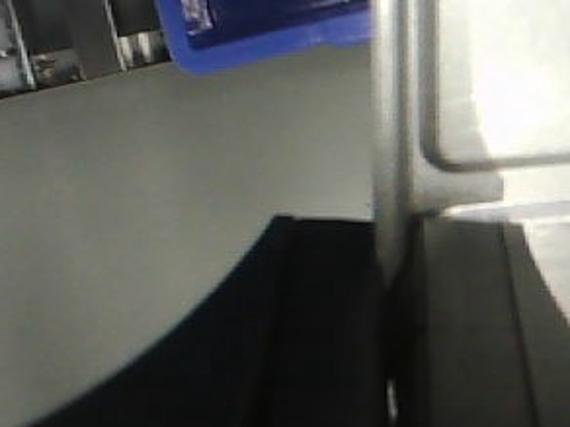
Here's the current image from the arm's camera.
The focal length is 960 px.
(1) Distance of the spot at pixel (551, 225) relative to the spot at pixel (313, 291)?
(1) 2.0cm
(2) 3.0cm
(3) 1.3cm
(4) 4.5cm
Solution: 4
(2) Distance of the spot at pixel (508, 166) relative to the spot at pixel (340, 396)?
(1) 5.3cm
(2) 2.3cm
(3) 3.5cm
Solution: 1
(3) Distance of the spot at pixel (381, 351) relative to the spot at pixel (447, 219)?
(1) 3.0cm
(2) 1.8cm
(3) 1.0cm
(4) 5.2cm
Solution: 1
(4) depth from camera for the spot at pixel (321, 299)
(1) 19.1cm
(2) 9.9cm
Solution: 2
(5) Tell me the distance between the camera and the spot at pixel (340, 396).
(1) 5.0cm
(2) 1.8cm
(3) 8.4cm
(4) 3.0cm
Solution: 3
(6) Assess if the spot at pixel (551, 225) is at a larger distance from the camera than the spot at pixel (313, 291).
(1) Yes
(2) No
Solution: 1
